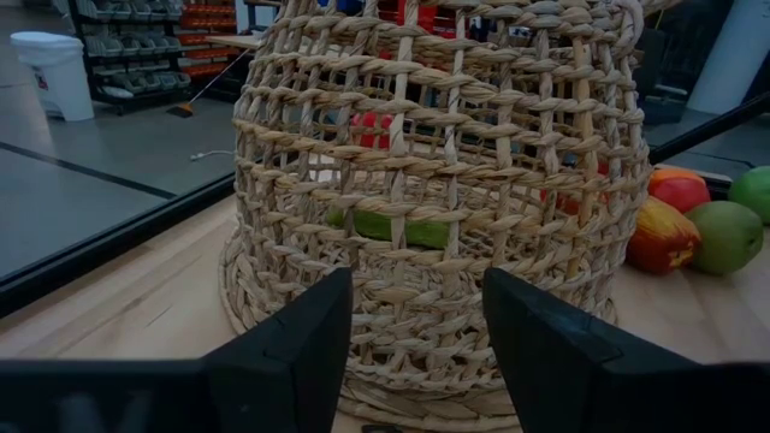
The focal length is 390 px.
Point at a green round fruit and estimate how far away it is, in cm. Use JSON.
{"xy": [728, 223], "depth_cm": 41.4}
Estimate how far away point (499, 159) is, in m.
0.192
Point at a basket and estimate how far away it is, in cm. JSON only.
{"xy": [450, 138], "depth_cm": 19.1}
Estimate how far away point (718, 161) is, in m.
3.623
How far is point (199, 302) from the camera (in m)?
0.320
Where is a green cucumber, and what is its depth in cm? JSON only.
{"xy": [426, 233], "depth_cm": 20.9}
